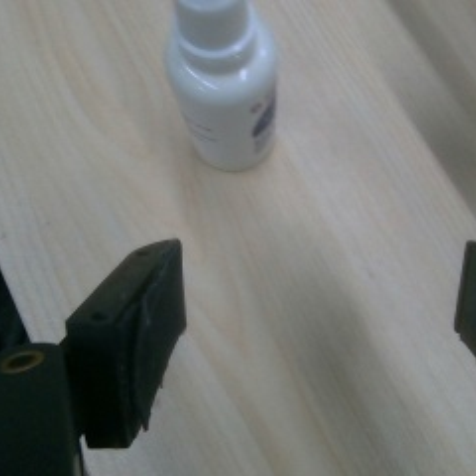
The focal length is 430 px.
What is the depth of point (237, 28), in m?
0.105
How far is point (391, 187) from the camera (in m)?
0.160
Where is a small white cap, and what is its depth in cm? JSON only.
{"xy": [213, 20], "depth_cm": 10.0}
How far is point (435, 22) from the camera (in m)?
0.175
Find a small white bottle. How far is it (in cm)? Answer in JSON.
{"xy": [221, 60], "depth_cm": 11.0}
